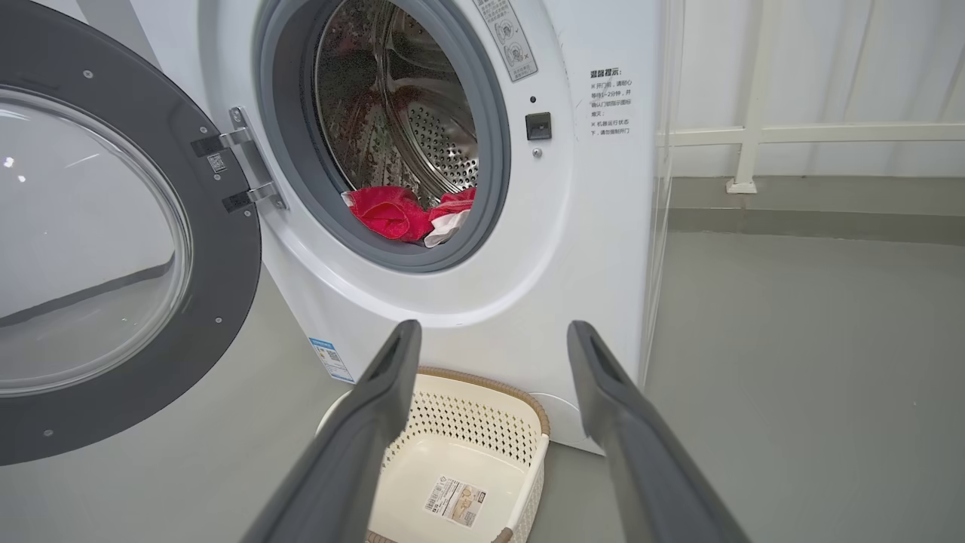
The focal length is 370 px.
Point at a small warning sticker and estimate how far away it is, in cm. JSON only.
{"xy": [457, 498], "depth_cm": 55.6}
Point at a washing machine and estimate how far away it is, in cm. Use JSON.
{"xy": [196, 136], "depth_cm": 44.8}
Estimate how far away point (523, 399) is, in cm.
51.3
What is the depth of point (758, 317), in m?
0.747
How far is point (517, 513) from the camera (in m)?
0.371
